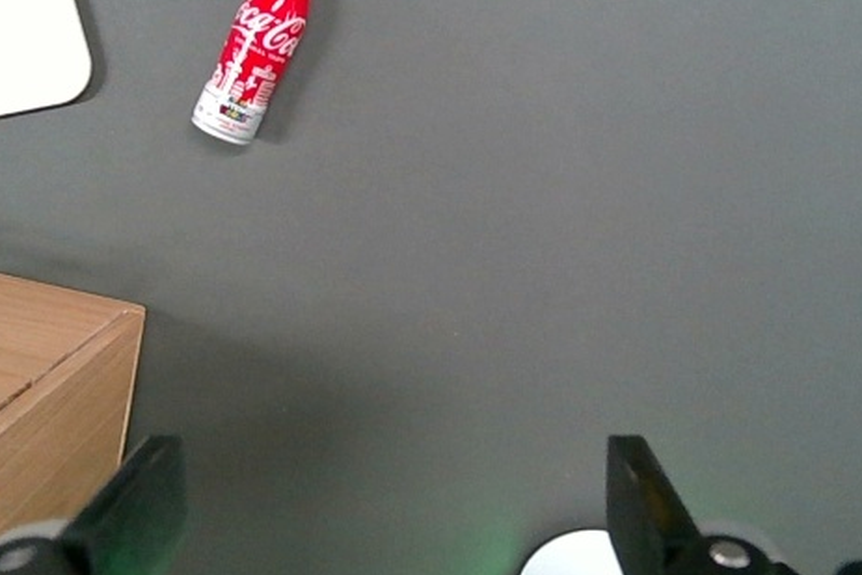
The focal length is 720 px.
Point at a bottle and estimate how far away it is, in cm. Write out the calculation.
Location: (269, 21)
Edges: (235, 16), (296, 43)
Size in the image = √((296 - 235)² + (43 - 16)²) = 67 px
True size ≈ 5.2 cm
Distance from the camera = focal length · true size / size in the image = 720 · 5.2 / 67 = 55.9 cm
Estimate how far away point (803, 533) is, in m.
0.706
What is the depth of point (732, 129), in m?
0.633
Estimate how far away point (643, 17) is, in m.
0.614
